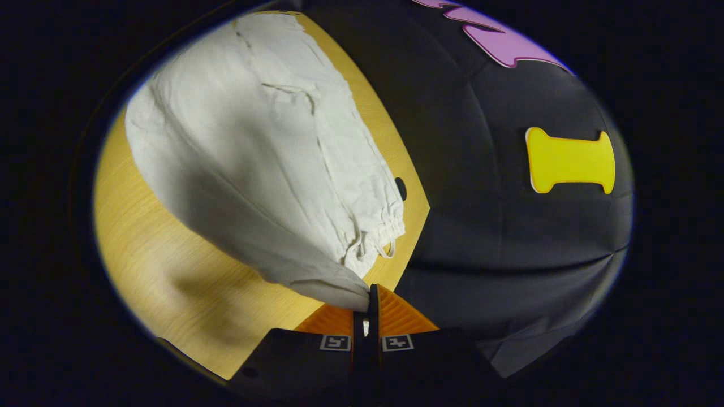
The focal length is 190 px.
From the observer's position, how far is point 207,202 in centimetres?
10.7

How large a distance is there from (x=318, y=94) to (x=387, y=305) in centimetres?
28.8

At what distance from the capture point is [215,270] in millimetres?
108

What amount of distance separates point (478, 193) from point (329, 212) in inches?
16.78

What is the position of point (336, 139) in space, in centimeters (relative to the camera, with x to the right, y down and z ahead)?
(-3.6, -10.7, 23.1)

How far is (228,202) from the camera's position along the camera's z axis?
0.388 feet

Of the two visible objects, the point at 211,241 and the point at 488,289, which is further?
the point at 488,289

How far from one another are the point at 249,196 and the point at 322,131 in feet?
0.44

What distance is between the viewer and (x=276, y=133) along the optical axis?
155 millimetres

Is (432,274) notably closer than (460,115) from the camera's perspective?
No

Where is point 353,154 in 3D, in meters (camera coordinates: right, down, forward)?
(-0.014, -0.089, 0.254)

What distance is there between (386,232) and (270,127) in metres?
0.23

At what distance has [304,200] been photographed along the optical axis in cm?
17.5

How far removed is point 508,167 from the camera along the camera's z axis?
1.056 ft

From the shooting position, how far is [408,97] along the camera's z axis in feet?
1.18

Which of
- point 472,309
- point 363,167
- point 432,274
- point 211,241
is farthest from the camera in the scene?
point 432,274

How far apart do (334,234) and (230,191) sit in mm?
121

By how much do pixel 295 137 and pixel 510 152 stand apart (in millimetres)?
436

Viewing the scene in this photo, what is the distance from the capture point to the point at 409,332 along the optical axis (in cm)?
6.7

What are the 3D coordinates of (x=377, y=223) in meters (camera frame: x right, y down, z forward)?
(0.021, 0.024, 0.259)

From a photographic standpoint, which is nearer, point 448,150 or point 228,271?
point 228,271

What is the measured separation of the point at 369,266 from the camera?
0.777 feet

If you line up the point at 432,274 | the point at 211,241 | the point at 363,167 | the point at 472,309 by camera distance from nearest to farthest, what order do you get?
1. the point at 211,241
2. the point at 363,167
3. the point at 472,309
4. the point at 432,274
